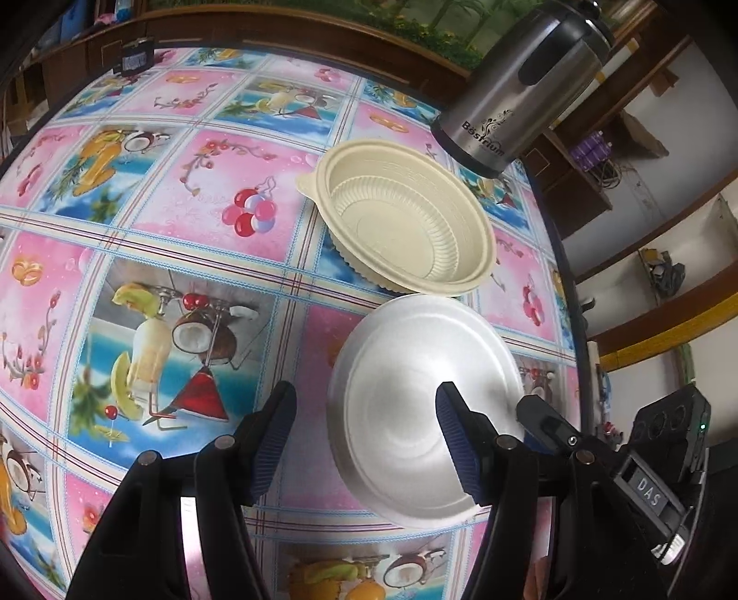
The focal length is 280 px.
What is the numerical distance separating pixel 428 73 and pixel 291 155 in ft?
3.283

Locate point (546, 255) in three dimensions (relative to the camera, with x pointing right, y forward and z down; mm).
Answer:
(258, 341, -82)

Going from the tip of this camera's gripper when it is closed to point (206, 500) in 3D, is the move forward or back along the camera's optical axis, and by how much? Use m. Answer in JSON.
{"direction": "back", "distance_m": 0.081}

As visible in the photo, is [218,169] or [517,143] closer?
[218,169]

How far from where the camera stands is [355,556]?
0.129 meters

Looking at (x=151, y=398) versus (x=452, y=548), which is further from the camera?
(x=452, y=548)

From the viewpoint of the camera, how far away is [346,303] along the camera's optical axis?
0.629 ft

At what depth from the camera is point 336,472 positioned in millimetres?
149

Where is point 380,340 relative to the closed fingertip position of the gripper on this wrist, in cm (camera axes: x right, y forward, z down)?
(0.8, 1.9, -2.0)

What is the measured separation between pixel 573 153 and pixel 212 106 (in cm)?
142.9

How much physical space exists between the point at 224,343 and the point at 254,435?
0.298ft

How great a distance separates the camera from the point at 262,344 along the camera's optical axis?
0.160 metres

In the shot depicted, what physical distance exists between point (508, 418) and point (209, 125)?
1.171ft

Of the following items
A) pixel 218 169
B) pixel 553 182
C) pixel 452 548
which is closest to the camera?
pixel 452 548

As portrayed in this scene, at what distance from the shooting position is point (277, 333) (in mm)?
166

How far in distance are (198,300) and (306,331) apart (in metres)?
0.072

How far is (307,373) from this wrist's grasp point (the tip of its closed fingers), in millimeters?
49

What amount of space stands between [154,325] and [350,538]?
17.6 cm

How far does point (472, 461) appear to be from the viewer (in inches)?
2.85

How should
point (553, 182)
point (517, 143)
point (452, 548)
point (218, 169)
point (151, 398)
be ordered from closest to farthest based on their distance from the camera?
1. point (151, 398)
2. point (452, 548)
3. point (218, 169)
4. point (517, 143)
5. point (553, 182)

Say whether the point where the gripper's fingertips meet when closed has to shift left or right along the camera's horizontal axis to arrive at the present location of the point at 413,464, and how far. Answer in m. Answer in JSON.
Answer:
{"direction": "right", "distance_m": 0.028}

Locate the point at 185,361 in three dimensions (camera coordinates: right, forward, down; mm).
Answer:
(-104, 138, 28)

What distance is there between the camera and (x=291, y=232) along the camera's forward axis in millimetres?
195

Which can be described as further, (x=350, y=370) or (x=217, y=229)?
(x=217, y=229)

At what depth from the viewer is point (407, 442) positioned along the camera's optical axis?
0.508 feet

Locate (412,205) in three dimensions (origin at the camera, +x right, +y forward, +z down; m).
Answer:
(0.043, 0.247, -0.099)

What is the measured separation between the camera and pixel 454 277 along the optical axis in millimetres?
203
